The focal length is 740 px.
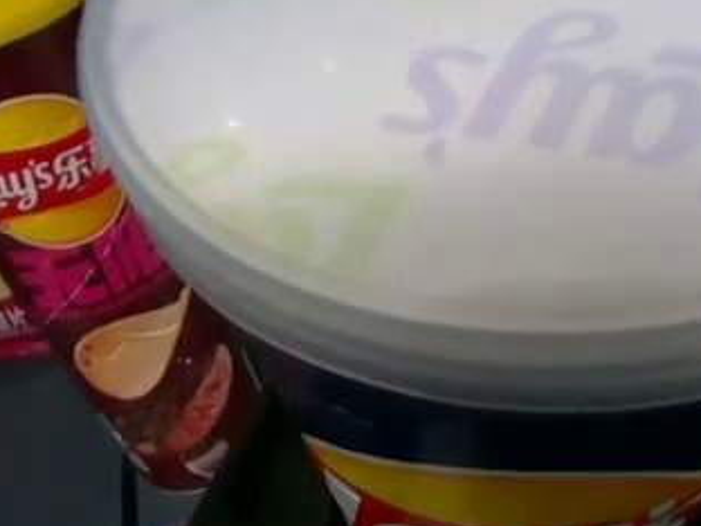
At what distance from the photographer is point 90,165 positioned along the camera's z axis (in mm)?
232

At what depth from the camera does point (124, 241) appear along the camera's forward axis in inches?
9.76

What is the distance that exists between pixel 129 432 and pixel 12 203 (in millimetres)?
108

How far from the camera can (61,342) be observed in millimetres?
268

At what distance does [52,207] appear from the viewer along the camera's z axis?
0.767 feet

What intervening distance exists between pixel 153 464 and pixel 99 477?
0.055 meters

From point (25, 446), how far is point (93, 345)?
0.485 ft

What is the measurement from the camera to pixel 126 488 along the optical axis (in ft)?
1.112

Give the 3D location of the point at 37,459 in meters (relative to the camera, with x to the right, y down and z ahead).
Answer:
(-0.152, 0.098, 0.369)

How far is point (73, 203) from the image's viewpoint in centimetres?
23.5

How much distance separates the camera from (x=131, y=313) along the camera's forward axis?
0.859 feet

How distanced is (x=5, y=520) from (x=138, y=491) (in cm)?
6.3

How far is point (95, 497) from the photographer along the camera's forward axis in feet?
1.113

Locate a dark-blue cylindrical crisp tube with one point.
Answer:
[558,158]

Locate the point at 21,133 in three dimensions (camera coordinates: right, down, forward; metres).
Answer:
(-0.092, -0.036, 0.223)
